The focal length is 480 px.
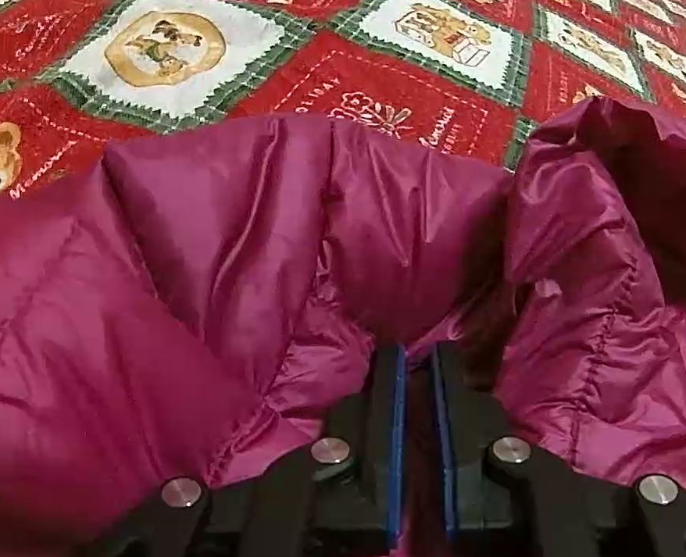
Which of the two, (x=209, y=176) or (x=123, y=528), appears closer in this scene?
(x=123, y=528)

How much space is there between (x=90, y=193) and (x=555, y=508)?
4.10 inches

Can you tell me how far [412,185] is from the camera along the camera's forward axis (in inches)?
4.26

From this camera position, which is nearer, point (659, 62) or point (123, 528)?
point (123, 528)

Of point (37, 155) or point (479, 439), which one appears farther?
point (37, 155)

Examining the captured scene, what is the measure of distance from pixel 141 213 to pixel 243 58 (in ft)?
0.33

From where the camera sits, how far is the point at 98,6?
18.0cm

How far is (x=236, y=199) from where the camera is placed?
9.7cm

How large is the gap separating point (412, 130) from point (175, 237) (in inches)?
3.84

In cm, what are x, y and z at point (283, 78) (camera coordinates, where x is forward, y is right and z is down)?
(16.2, -2.3, -7.1)

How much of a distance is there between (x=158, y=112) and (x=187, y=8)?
0.07m

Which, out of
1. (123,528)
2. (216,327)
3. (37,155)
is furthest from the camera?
(37,155)

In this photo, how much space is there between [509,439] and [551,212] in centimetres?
5.6

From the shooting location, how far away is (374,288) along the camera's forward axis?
10.6 centimetres

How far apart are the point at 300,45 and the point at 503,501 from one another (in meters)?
0.17

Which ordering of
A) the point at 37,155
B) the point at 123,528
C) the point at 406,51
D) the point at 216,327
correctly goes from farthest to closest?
the point at 406,51 → the point at 37,155 → the point at 216,327 → the point at 123,528

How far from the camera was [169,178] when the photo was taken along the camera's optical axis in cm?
9.4

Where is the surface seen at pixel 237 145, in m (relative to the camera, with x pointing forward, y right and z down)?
(0.102, -0.024, -0.029)

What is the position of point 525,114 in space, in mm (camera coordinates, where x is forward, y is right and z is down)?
(179, 74, -67)

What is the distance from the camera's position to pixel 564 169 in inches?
4.05

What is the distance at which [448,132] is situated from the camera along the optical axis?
162mm

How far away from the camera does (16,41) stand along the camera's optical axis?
16.1cm

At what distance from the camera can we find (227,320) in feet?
0.31
